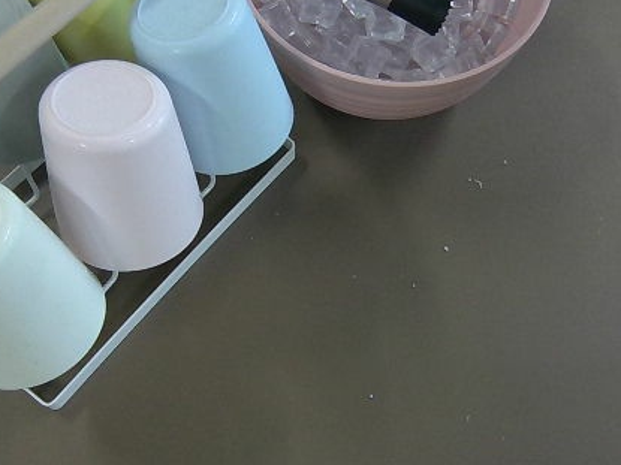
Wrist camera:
Camera-to-spot at (x=36, y=320) range (cm)?

Around 30.4 cm.

Camera-to-spot at (x=270, y=172) range (cm)?

Around 46.7 cm.

Camera-to-spot at (x=487, y=14) range (cm)?

Around 45.3 cm.

Camera-to-spot at (x=63, y=180) range (cm)?

Around 31.5 cm.

Camera-to-spot at (x=33, y=301) range (cm)?

Around 29.8 cm.

Camera-to-spot at (x=319, y=377) range (cm)?

Around 42.1 cm.

From this vantage point, how far off is the spot at (x=575, y=449) (cm)?

Around 40.5 cm.

